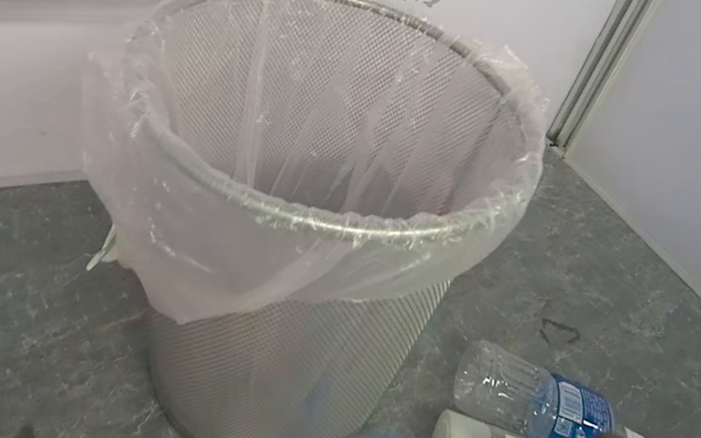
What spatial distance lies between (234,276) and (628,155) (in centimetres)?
79.9

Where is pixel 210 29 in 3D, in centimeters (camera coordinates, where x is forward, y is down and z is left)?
(41.7, -13.5, 10.7)

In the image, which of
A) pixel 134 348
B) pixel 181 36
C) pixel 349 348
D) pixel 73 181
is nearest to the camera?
pixel 349 348

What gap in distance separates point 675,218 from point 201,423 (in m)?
0.736

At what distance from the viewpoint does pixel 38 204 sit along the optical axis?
1.938 feet

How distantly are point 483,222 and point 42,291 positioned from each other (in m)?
0.425

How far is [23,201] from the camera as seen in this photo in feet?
1.928

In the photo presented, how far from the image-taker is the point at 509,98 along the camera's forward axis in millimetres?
401

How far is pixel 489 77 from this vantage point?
0.422m

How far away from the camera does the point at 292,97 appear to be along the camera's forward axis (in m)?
0.503

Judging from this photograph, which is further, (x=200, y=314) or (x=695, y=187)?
(x=695, y=187)

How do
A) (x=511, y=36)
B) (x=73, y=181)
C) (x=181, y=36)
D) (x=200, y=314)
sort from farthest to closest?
(x=511, y=36), (x=73, y=181), (x=181, y=36), (x=200, y=314)

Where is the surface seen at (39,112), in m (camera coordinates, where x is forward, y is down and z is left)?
(0.583, -0.108, 0.336)

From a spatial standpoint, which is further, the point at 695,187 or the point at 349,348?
the point at 695,187

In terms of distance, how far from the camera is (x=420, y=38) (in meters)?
0.454

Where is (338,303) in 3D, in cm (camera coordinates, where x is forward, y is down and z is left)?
(32.7, 4.2, 0.8)

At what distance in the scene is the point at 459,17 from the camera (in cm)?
75.7

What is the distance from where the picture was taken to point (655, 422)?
0.622m

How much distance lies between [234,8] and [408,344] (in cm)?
26.3

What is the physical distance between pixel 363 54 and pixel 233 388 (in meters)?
0.265

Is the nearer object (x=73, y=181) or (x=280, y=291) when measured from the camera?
(x=280, y=291)

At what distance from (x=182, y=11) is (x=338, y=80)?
0.511 ft

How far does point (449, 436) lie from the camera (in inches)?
19.08
